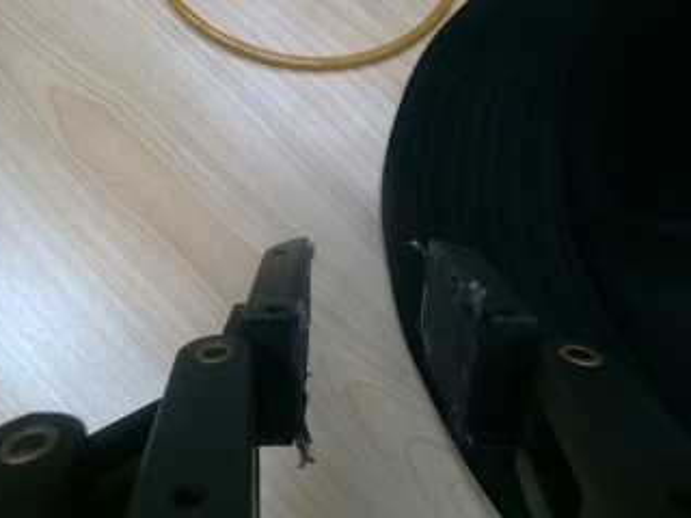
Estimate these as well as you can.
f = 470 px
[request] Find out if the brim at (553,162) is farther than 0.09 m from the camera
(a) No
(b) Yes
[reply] (b) Yes
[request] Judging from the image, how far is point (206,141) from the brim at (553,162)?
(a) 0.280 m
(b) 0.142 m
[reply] (b) 0.142 m
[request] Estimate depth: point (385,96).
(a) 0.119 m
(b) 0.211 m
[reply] (b) 0.211 m
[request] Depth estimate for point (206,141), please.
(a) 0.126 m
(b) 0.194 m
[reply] (b) 0.194 m
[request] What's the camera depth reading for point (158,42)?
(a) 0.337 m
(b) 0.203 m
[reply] (b) 0.203 m
